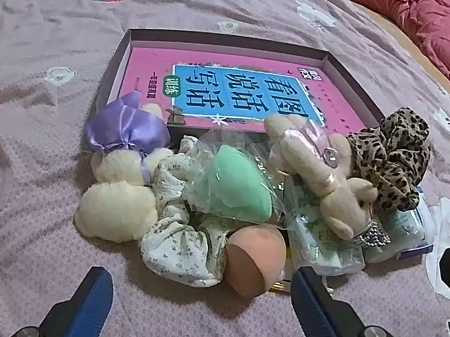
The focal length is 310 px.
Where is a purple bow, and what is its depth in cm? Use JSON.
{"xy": [121, 124], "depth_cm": 20.7}
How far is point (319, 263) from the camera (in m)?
0.188
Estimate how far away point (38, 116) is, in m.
0.277
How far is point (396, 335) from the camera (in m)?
0.188
